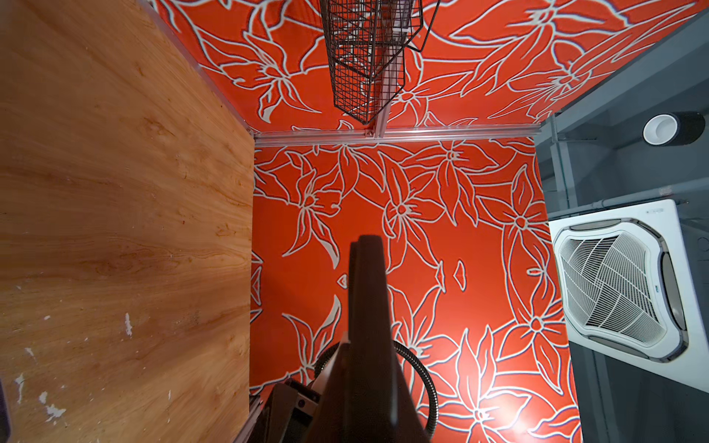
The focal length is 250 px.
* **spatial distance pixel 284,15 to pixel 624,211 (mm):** 2192
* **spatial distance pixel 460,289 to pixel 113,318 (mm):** 775
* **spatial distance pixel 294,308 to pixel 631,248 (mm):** 2059
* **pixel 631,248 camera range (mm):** 1555
